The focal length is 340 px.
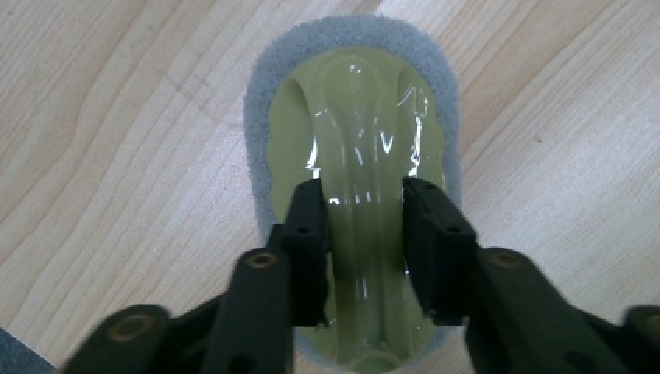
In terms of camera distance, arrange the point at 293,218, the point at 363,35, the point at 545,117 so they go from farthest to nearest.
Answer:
1. the point at 545,117
2. the point at 363,35
3. the point at 293,218

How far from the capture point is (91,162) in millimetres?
147

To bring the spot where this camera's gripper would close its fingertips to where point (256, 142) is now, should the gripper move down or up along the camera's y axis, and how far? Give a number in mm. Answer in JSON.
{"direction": "up", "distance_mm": 25}

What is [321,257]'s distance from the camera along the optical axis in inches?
3.04

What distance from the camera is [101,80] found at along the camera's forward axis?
14.1 cm

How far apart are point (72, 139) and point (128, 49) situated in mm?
47

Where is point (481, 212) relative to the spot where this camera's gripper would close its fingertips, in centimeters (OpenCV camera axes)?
(5.6, 0.5, 3.3)

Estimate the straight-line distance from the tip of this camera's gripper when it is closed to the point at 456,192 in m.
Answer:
0.05

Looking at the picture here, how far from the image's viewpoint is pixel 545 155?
0.14 metres

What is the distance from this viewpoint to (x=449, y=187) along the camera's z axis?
0.455ft

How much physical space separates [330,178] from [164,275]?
108 mm

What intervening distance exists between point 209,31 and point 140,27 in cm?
2.8

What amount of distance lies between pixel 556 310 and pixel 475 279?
16 mm

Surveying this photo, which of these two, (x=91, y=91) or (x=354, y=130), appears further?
(x=91, y=91)

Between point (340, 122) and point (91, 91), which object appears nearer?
point (340, 122)

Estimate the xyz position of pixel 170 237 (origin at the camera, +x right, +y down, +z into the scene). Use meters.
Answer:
(-0.072, 0.023, 0.152)

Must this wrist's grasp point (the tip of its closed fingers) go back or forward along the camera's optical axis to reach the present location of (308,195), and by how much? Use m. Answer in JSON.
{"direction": "back", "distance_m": 0.020}

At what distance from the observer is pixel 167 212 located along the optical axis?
150mm

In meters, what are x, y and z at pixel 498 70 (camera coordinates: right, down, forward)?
(0.069, -0.047, 0.136)

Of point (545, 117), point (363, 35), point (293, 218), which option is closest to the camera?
point (293, 218)

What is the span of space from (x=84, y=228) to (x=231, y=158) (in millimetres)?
76

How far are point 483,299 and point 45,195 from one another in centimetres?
17.9

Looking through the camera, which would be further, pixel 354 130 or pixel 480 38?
pixel 480 38

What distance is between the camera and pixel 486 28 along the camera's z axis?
0.439 feet

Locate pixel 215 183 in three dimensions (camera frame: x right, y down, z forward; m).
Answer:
(-0.049, -0.001, 0.148)

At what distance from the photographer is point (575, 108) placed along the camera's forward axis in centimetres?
13.8

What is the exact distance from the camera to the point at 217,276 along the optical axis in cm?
15.5
